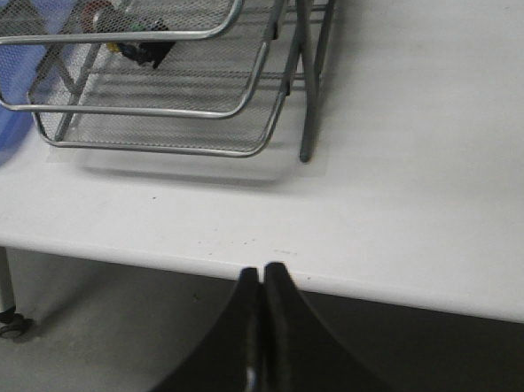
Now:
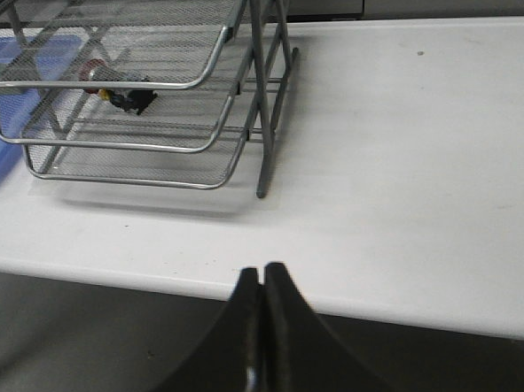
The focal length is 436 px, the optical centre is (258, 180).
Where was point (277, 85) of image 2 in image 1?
[322, 14]
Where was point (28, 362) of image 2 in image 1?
[82, 304]
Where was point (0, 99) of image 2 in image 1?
[1, 55]
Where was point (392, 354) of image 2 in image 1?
hidden
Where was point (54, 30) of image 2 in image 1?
out of view
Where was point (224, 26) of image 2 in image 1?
out of view
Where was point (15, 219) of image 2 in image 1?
[35, 191]
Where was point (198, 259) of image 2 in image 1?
[235, 237]
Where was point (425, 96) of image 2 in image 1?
[510, 19]
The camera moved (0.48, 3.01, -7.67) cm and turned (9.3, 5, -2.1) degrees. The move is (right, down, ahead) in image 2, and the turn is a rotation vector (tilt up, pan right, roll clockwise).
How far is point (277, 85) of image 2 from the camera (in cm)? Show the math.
Same point in image 1: (322, 14)
Lens distortion: small
Corrected for the turn = (322, 14) rotated by (-9.3, -5, 2.1) degrees = (286, 94)
Parallax in x = 286 - 277 = 9 px, too small to triangulate
Depth: about 59.5 cm
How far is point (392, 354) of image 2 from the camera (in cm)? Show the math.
Same point in image 1: hidden, so can't triangulate
Depth: about 108.4 cm
